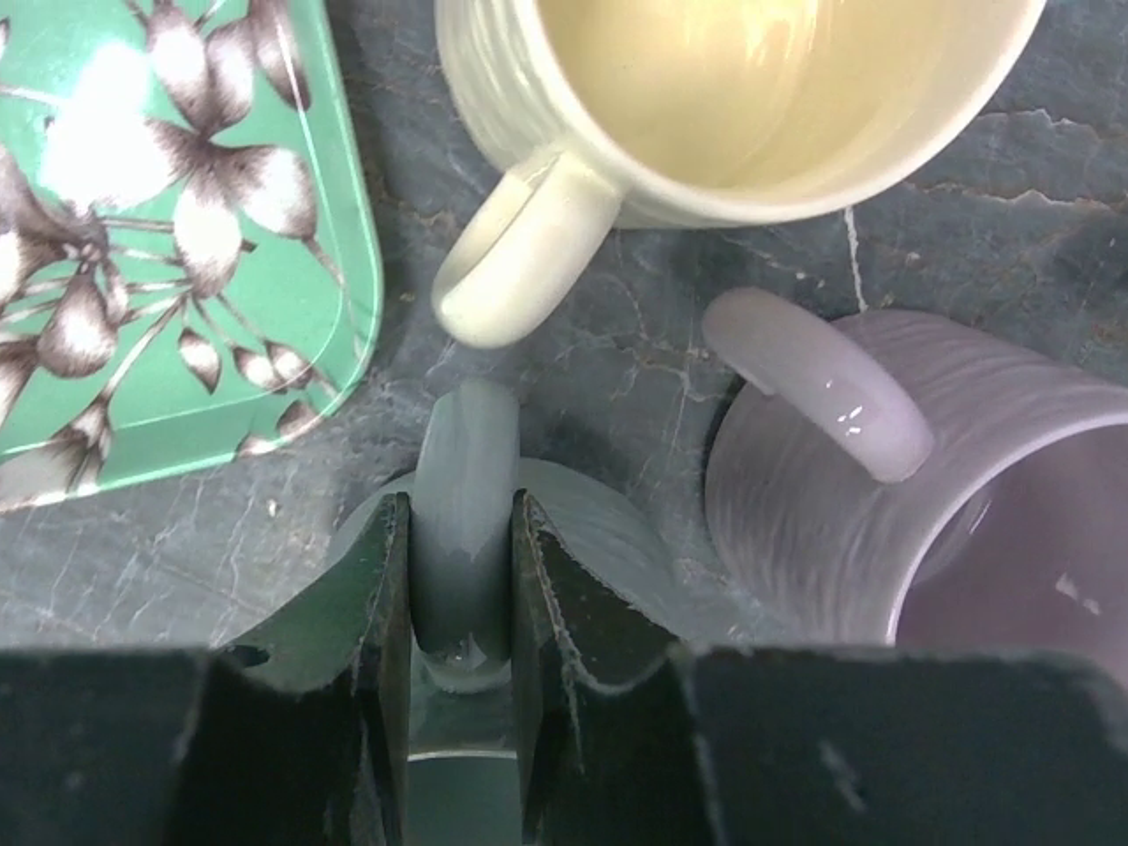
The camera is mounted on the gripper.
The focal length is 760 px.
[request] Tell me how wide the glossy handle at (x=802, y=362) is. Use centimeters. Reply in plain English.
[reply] A grasp on the glossy handle at (x=802, y=362) requires a jaw opening of about 1.7 centimeters.
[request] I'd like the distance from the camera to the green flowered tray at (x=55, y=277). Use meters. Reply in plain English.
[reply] Measured from the camera, the green flowered tray at (x=55, y=277) is 0.196 meters away.
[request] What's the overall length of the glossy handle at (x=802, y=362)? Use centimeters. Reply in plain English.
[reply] From one end to the other, the glossy handle at (x=802, y=362) is roughly 5.7 centimeters.
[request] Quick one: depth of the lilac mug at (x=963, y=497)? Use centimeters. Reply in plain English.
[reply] The lilac mug at (x=963, y=497) appears at a camera distance of 15.1 centimeters.
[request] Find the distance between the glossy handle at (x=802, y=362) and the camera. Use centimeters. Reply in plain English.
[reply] From where the picture was taken, the glossy handle at (x=802, y=362) is about 15.6 centimeters away.
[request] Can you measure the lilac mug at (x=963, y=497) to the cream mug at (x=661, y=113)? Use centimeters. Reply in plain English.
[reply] The distance separating the lilac mug at (x=963, y=497) and the cream mug at (x=661, y=113) is roughly 11.9 centimeters.
